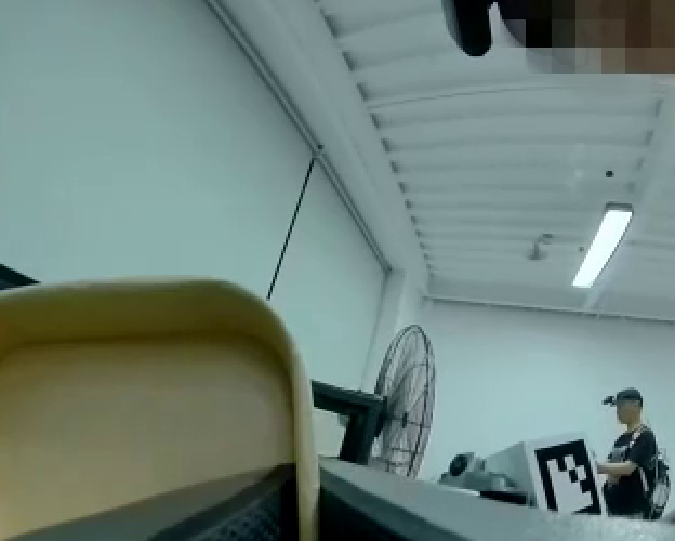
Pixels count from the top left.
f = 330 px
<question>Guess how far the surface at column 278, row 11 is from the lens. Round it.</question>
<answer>Approximately 150 centimeters</answer>
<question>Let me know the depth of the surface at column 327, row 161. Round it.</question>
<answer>Approximately 239 centimeters</answer>
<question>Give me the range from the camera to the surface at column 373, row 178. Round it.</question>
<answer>Approximately 264 centimeters</answer>
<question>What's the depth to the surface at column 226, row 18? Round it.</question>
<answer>Approximately 144 centimeters</answer>
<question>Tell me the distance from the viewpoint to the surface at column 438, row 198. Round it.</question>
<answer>Approximately 307 centimeters</answer>
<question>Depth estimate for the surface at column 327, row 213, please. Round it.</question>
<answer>Approximately 249 centimeters</answer>
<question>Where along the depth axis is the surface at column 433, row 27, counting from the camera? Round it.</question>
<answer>Approximately 170 centimeters</answer>
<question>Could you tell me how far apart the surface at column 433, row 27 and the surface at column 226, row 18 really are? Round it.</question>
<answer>Approximately 115 centimeters</answer>
